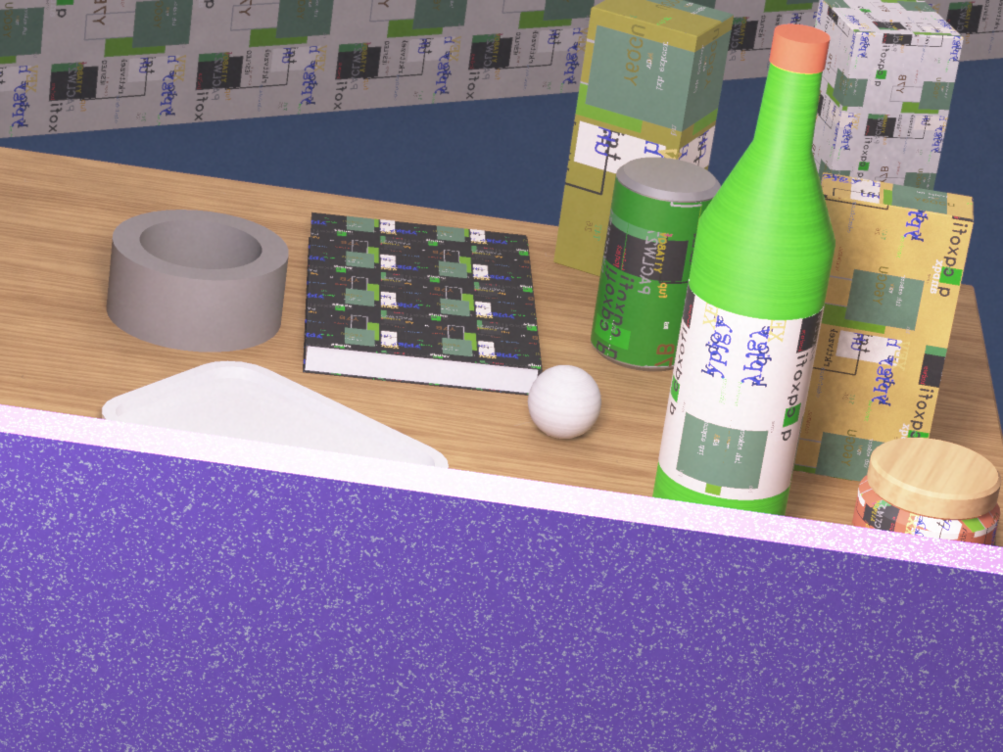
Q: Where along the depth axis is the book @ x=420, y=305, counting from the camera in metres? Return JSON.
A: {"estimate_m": 2.06}
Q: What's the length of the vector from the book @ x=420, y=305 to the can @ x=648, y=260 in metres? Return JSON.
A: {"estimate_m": 0.15}
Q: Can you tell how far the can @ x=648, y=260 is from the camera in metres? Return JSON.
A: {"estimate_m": 2.02}
